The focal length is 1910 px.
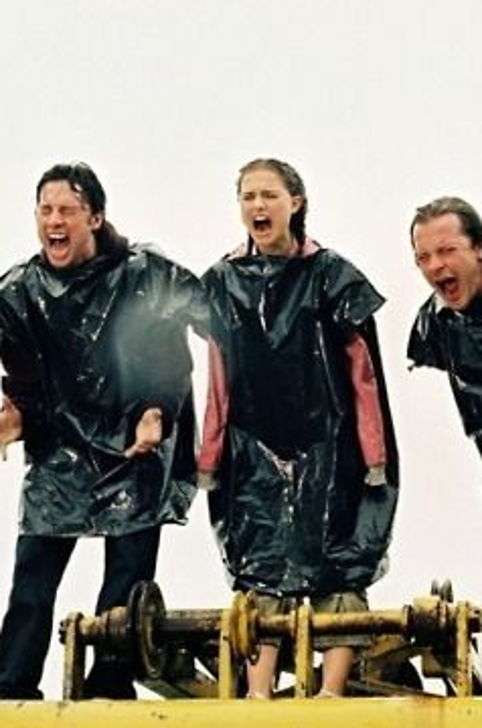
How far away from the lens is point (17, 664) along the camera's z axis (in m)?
5.90

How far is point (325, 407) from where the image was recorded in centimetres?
646

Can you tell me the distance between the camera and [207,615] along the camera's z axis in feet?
17.2

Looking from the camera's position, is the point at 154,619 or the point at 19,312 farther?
the point at 19,312

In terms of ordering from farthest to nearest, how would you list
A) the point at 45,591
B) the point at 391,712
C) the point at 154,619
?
1. the point at 45,591
2. the point at 154,619
3. the point at 391,712

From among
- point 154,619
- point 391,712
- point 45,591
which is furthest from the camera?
point 45,591

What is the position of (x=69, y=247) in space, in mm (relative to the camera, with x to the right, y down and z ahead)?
(-566, -385, 6341)

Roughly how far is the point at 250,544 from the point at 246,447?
1.10ft

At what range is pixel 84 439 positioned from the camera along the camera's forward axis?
636cm

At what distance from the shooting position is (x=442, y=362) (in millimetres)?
5954

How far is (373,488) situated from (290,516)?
0.96ft

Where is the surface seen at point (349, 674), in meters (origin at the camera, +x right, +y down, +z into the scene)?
(0.33, 0.93, 5.71)

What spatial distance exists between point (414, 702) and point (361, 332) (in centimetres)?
238

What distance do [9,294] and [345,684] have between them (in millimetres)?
1830

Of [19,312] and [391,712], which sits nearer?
[391,712]

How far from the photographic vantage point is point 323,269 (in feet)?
21.3

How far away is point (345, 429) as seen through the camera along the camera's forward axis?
6.43 metres

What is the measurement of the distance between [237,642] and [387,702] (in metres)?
0.82

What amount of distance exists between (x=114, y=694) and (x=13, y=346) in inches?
58.8

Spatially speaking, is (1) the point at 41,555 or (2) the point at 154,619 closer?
(2) the point at 154,619

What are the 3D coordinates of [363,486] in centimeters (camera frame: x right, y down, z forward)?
(41, 41, 643)

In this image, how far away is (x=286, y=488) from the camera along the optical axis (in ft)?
21.1

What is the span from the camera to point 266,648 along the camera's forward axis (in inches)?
227
